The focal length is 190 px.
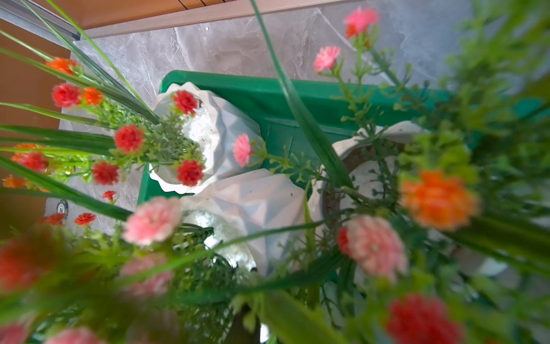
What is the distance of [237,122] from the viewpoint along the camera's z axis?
0.167m

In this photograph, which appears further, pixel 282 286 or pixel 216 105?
pixel 216 105

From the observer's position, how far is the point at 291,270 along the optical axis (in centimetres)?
8.7

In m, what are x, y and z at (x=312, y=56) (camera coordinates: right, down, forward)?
(0.045, -0.109, 0.203)

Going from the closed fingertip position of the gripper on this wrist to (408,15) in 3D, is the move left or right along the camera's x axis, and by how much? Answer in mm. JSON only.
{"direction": "right", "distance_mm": 123}

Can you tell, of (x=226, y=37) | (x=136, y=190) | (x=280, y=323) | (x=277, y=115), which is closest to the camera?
(x=280, y=323)

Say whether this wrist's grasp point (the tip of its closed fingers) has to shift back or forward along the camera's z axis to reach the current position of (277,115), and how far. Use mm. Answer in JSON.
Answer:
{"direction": "forward", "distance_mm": 111}

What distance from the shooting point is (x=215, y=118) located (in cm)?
15.0

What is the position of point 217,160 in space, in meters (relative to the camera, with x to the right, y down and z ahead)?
(-0.042, -0.006, 0.154)

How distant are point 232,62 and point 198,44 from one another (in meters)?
0.069

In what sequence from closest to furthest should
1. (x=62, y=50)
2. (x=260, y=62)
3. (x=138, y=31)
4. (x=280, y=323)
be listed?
(x=280, y=323) → (x=260, y=62) → (x=138, y=31) → (x=62, y=50)

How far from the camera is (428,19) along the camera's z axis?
0.165 meters

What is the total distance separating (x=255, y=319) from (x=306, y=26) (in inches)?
9.53

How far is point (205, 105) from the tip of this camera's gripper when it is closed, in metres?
0.125

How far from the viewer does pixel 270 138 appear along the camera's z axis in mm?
214

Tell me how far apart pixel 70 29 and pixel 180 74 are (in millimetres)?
468

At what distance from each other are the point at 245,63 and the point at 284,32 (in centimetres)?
5.5

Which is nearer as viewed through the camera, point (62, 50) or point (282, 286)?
point (282, 286)

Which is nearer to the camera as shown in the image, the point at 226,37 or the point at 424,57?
the point at 424,57

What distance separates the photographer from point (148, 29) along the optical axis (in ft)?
1.044

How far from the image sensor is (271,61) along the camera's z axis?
0.728 feet

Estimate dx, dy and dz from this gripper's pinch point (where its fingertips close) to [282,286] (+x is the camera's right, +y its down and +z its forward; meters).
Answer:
(0.004, -0.011, -0.026)

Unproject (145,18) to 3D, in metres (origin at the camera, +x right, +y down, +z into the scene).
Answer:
(-0.220, -0.248, 0.341)

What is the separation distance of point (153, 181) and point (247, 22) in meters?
0.210

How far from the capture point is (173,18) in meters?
0.304

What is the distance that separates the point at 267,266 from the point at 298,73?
0.607 ft

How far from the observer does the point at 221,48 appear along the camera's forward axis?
9.92 inches
